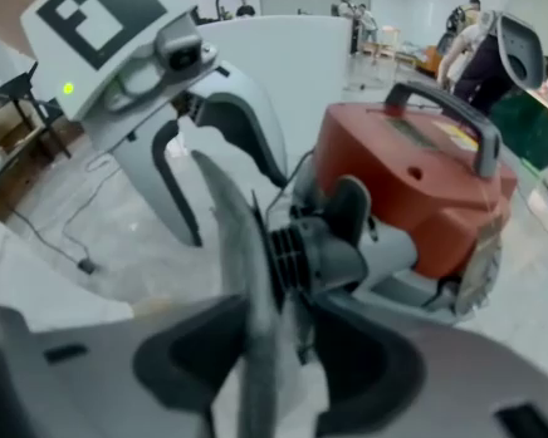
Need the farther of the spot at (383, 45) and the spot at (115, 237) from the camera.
spot at (383, 45)
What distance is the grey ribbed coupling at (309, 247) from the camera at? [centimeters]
13.0
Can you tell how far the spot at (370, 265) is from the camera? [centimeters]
12.8
